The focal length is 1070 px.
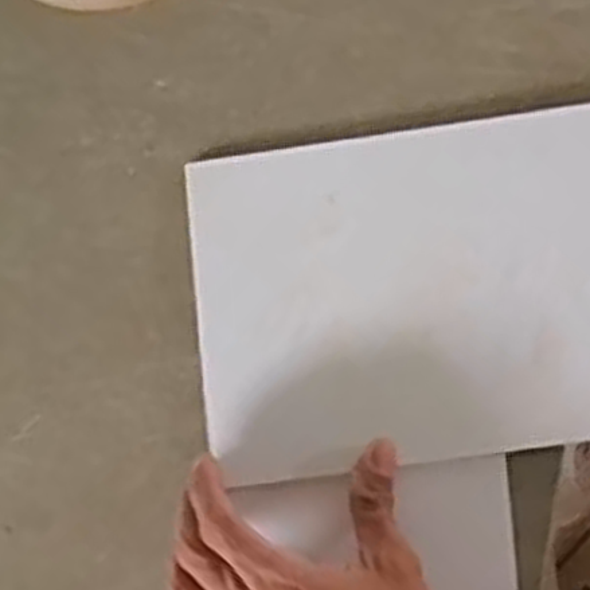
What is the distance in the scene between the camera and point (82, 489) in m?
0.577

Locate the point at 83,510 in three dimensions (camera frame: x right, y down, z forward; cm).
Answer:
(-10.9, 11.3, 57.6)

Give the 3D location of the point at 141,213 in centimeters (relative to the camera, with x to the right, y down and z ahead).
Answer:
(-8.3, -4.5, 60.0)

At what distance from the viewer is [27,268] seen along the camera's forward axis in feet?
1.976

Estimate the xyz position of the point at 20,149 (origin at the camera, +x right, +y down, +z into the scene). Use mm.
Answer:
(-151, -81, 614)

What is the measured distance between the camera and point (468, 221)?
0.556 meters

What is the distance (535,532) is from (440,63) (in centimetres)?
25.9

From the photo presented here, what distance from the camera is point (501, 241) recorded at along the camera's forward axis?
1.814ft

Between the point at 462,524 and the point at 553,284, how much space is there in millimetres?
132

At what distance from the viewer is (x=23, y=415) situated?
0.587 meters

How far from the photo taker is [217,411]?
22.01 inches

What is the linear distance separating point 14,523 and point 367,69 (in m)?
0.310

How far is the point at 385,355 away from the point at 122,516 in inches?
6.37

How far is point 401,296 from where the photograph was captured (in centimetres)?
56.1

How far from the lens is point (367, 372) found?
557 mm

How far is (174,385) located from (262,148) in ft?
0.457

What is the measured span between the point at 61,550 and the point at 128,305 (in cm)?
13.2

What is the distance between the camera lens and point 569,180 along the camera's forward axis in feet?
1.802
